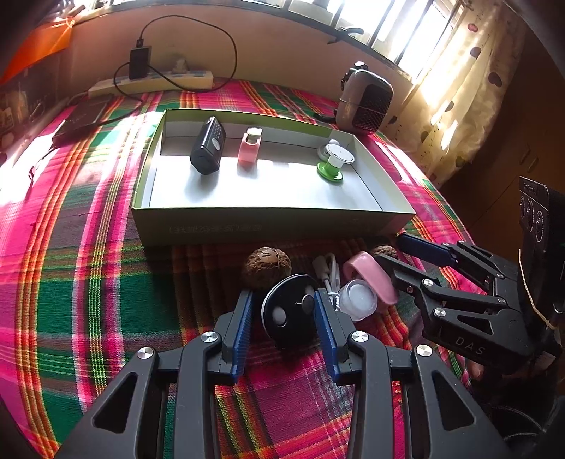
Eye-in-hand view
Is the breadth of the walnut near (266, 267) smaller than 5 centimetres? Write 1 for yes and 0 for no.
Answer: 1
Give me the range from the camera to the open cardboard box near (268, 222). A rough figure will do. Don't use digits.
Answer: fourteen centimetres
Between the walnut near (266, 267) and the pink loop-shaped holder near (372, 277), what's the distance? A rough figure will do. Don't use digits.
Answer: eight centimetres
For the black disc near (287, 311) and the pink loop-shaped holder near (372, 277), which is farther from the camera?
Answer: the pink loop-shaped holder
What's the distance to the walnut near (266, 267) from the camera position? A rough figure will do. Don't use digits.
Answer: twelve centimetres
